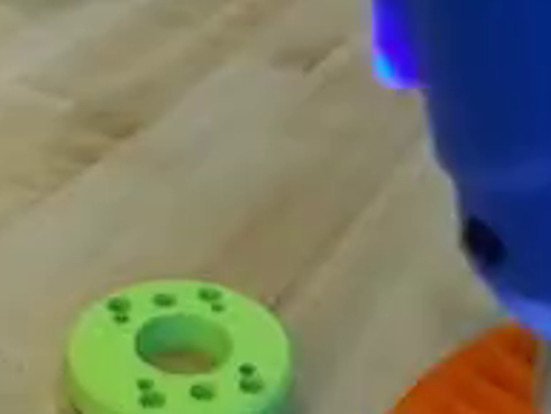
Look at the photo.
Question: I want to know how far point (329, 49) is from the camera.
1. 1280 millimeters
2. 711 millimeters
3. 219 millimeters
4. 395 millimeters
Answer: 2

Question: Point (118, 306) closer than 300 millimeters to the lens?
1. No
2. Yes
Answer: 1

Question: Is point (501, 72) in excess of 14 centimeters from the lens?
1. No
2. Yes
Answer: 1

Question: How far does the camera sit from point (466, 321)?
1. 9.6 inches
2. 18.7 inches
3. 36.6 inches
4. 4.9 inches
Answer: 2

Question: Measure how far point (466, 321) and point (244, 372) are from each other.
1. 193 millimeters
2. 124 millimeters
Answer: 2

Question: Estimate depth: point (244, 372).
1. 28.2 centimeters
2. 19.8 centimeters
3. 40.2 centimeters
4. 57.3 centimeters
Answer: 3

